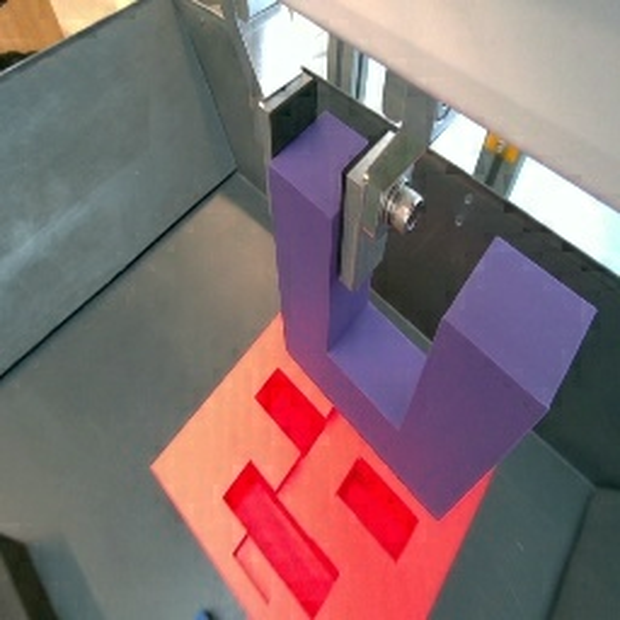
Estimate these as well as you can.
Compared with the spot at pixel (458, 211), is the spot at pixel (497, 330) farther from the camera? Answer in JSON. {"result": false}
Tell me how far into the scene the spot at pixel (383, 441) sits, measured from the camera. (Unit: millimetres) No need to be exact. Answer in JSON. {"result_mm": 181}
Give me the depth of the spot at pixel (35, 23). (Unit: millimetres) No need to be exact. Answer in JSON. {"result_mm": 1712}
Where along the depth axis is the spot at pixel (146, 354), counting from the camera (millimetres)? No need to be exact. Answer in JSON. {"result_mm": 445}
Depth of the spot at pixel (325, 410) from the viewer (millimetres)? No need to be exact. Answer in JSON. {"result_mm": 357}
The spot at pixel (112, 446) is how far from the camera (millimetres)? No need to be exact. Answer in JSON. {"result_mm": 397}
